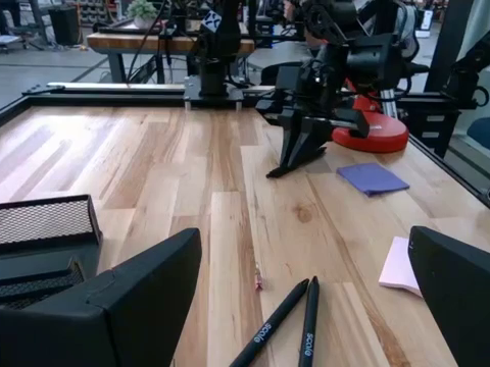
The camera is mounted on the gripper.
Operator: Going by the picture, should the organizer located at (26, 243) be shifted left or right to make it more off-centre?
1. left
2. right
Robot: 1
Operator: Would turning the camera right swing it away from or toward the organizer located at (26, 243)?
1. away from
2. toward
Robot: 1
